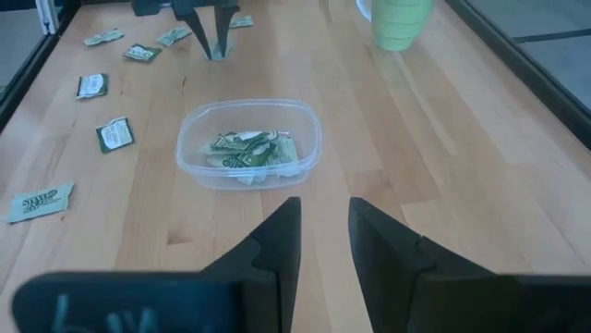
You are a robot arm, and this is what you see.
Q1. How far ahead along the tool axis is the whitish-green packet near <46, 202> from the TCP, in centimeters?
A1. Roughly 18.5 centimeters ahead of the tips.

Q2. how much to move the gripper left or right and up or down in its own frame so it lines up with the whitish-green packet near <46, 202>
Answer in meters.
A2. Go 0.275 meters to the left and 0.091 meters down.

